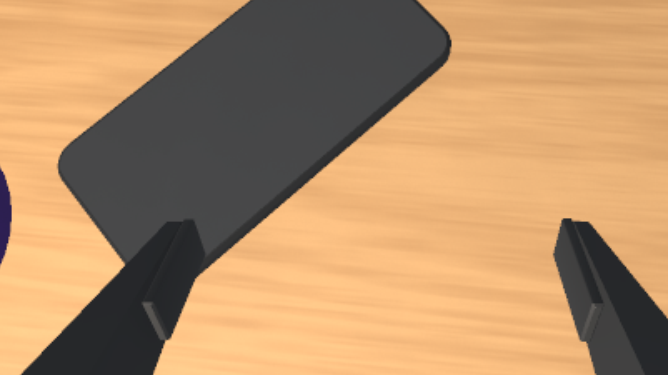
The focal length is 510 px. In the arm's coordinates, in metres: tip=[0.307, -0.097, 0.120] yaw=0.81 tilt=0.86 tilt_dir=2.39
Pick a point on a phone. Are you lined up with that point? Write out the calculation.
Phone: at (257, 104)
Spot straight below the gripper: (390, 249)
Gap right in the image ≈ -0.050 m
Gap up in the image ≈ 0.054 m
Image right, in the arm's axes = (cos(yaw), sin(yaw)) = (cos(0.81), sin(0.81)) = (0.689, 0.724)
Image up, in the arm's axes = (-sin(yaw), cos(yaw)) = (-0.724, 0.689)
Move = gap right * image right + gap up * image up = -0.050 * (0.689, 0.724) + 0.054 * (-0.724, 0.689) = (-0.074, 0.001) m
New position = tip + move = (0.307, -0.097) + (-0.074, 0.001) = (0.233, -0.096) m
Distance to move = sqrt((-0.074)^2 + 0.001^2) = 0.074 m
Lined up (within 0.02 m)? 0.074 >= 0.02, so no
